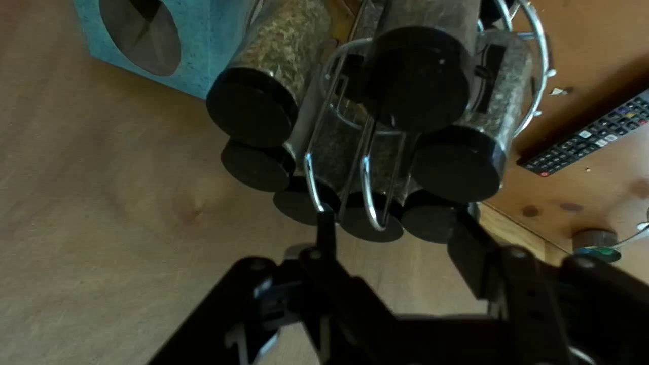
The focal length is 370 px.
Estimate, in the real 3D scene, the distance from point <397, 296> to point <151, 274>.
27.4 cm.
Of the two, point <435, 276> and point <556, 233>, which one is farther back?
Point <556, 233>.
Please determine whether point <218, 154> is closer to the camera than point <439, 148>. Return a boolean.
False
depth check: point <397, 296> vs point <151, 274>, which is farther
Point <397, 296>.
How much is the distance from point <218, 154> to point <435, 276>?
30.6 cm.
Is the gap between the camera and point <71, 72> smaller than 70 cm? Return a boolean.
True
